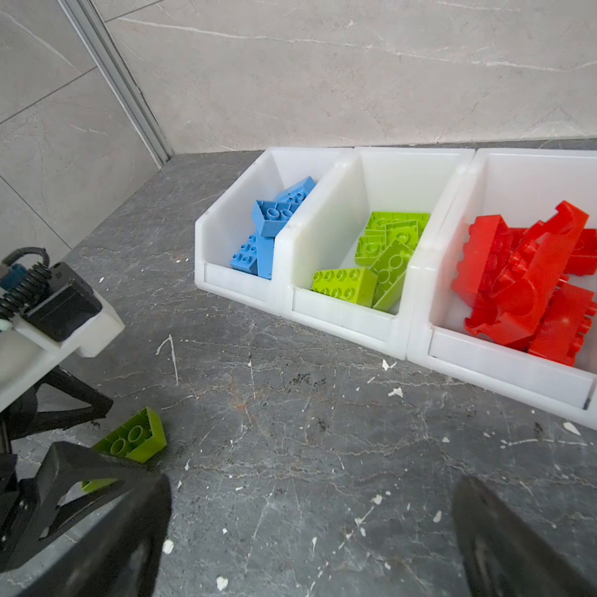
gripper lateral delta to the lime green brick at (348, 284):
right: 0.034 m
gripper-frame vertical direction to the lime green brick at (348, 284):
down
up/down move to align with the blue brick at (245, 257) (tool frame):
down: 0.047 m
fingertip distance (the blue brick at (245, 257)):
0.313 m
